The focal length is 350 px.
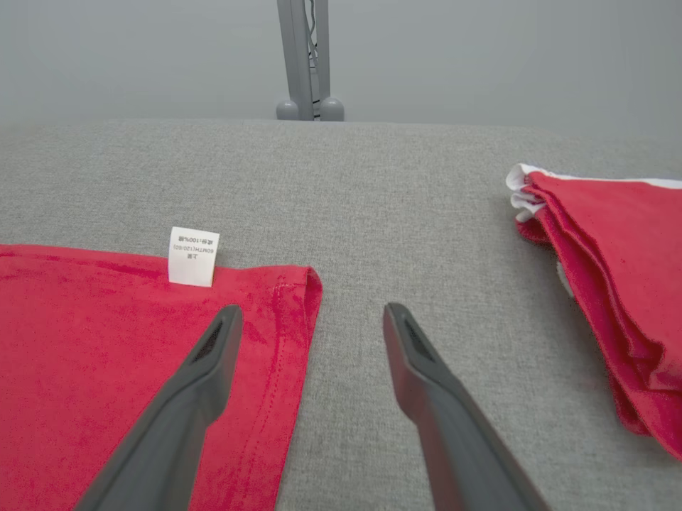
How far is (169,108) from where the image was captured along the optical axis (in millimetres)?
621

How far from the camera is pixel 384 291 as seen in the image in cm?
19.2

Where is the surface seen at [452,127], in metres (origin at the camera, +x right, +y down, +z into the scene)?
(0.095, -0.110, 0.321)

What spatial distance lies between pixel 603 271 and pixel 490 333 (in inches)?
2.10

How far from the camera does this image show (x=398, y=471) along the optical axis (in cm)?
13.7

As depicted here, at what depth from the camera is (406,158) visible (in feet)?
0.923

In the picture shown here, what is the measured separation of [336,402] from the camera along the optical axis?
0.499ft

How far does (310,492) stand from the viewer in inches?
5.13

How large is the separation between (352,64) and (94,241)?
478 mm

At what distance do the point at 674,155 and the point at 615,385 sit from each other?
23.2cm

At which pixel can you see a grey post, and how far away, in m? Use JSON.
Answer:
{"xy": [305, 64], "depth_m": 0.560}

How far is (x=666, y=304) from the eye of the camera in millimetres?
142

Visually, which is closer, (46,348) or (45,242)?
(46,348)

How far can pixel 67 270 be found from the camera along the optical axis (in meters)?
0.190

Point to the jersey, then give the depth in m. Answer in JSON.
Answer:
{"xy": [30, 341], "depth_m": 0.164}

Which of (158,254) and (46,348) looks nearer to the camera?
(46,348)

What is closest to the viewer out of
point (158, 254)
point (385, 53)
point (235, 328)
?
point (235, 328)

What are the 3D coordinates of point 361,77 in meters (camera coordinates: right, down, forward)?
(0.030, -0.276, 0.571)

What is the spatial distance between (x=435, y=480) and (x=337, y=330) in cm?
11.0
